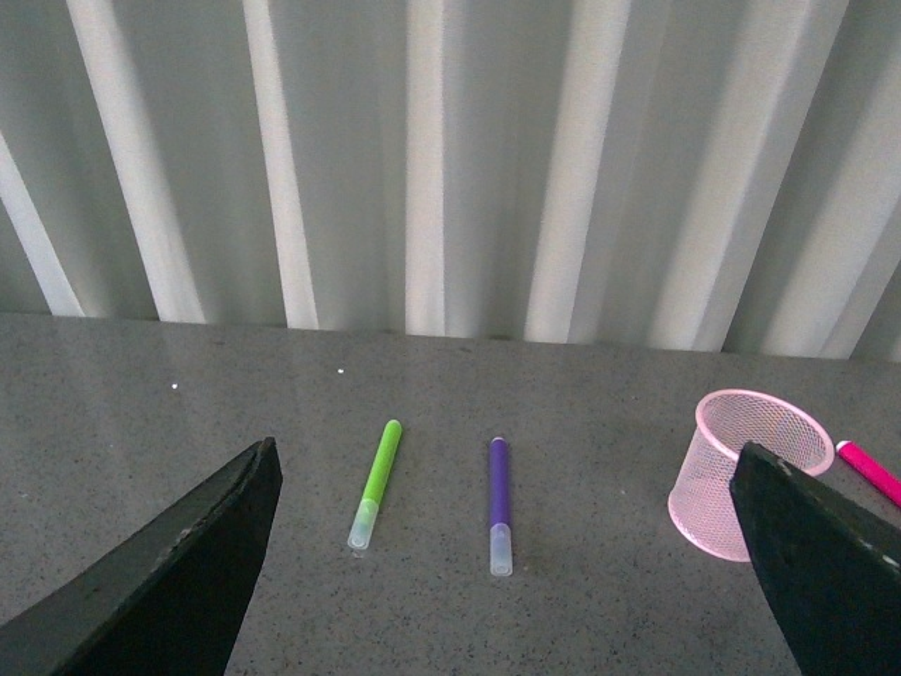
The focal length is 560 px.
Give the distance from the end effector fingertips to the green marker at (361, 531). Use a full sentence.
The Euclidean distance from the gripper fingertips to the green marker is 35.0 cm.
In the direction the gripper is pointing, how far off is the purple pen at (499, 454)? Use a full sentence.
Projected onto the approach axis, the distance from the fingertips to the purple pen comes to 30.2 cm.
